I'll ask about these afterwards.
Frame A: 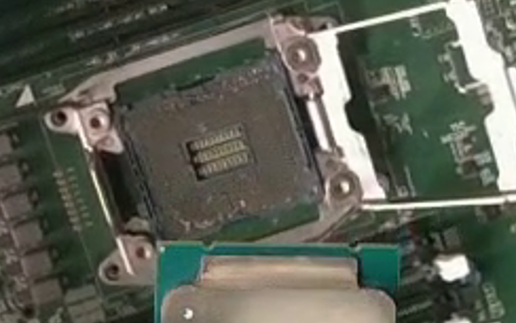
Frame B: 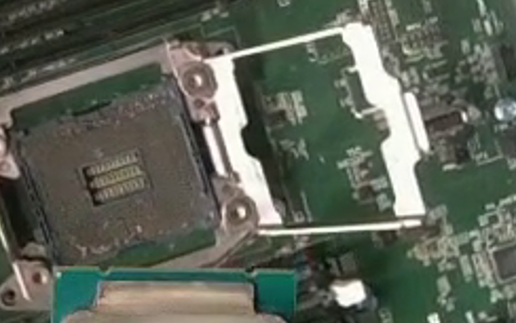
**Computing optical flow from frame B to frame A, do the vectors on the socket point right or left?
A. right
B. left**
A. right

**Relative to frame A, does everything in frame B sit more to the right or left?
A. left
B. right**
A. left

